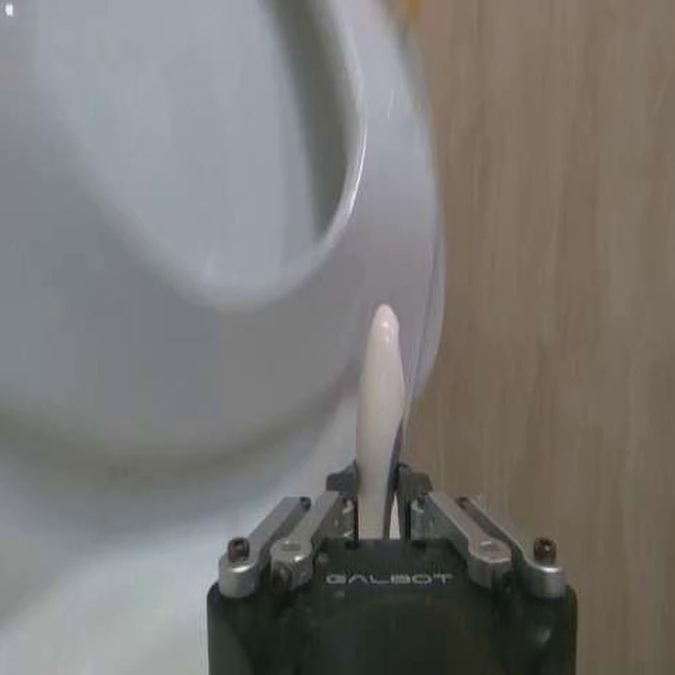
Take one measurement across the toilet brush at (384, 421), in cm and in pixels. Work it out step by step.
Physical size: about 1.9 cm
Opposite edges: (358, 420), (403, 423)
Apparent size = sqrt((403 - 358)^2 + (423 - 420)^2) = 45 px
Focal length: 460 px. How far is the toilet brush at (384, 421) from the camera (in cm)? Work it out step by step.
Distance from the camera = focal length * physical size / apparent size = 460 * 1.9 / 45 = 19.4 cm
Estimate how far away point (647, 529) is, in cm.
53.8
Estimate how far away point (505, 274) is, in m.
0.670
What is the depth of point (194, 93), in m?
0.315
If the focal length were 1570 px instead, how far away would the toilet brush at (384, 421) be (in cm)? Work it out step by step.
Distance from the camera = focal length * physical size / apparent size = 1570 * 1.9 / 45 = 66.3 cm
